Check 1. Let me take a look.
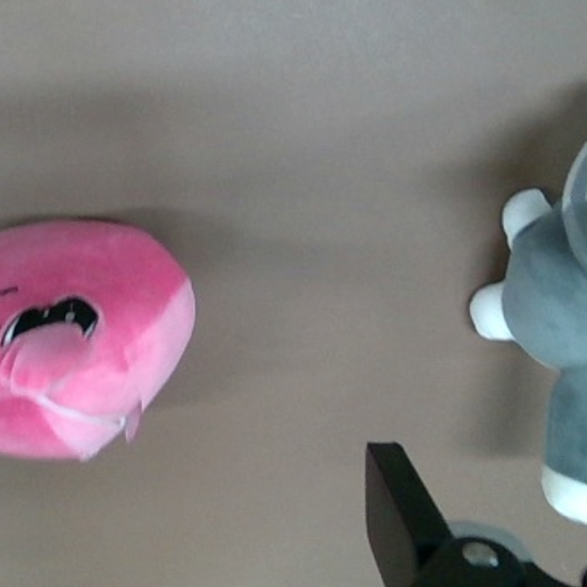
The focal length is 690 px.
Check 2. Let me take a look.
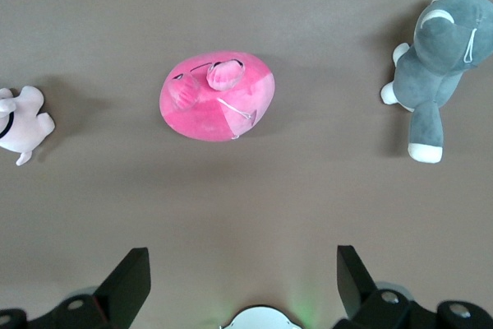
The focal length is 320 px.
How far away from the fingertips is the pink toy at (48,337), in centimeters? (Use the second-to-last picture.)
16.0 cm
